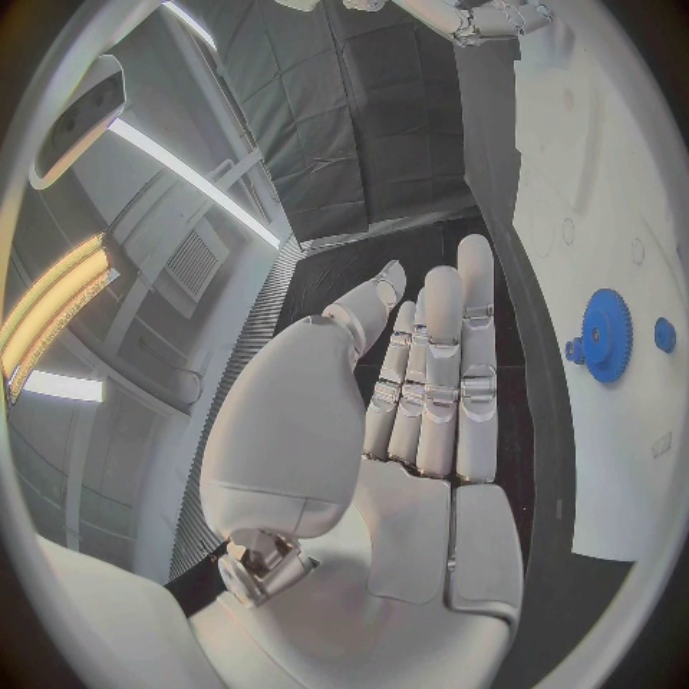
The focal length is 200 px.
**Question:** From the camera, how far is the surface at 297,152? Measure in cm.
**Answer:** Approximately 102.2 centimetres.

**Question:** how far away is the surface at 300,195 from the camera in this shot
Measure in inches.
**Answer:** Approximately 50.0 inches.

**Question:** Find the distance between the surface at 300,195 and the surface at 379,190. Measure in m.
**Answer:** Approximately 0.593 metres.

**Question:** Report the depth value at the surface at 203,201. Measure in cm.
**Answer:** Approximately 139.0 centimetres.

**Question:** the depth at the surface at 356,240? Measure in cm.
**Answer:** Approximately 131.6 centimetres.

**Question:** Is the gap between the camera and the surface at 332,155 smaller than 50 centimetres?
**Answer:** No.

